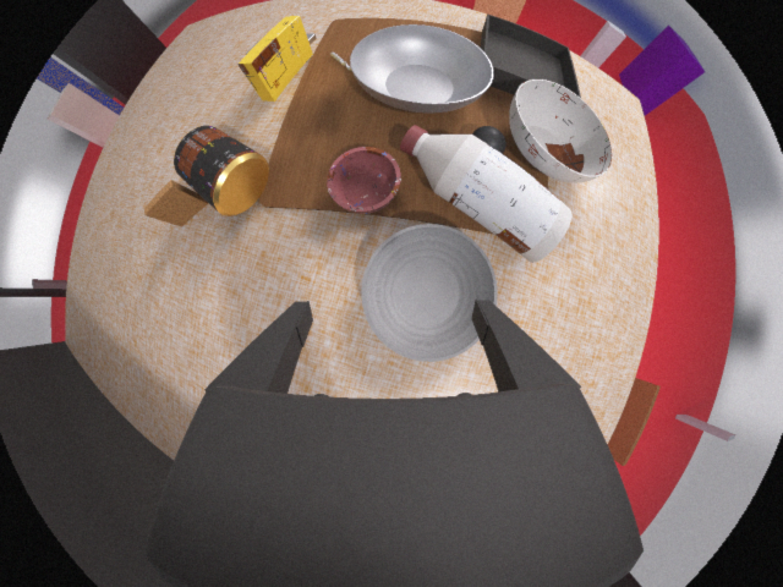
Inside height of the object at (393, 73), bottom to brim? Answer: 4.9 centimetres
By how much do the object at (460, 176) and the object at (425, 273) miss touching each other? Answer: 1.9 centimetres
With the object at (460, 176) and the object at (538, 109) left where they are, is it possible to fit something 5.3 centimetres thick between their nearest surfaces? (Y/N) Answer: N
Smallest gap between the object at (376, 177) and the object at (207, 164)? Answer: 7.3 centimetres
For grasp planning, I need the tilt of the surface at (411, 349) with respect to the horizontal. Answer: 60°
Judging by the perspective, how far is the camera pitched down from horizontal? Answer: 89°
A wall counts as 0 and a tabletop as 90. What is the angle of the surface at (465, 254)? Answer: 36°
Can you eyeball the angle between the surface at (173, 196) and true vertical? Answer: 1°
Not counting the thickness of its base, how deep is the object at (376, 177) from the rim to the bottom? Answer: 2.5 centimetres
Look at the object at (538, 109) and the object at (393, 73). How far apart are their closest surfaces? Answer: 2.9 centimetres
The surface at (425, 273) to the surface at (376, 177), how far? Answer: 11.1 centimetres
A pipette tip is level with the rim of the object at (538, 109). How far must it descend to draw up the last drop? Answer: 6.1 centimetres
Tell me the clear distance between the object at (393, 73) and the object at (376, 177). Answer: 5.4 centimetres
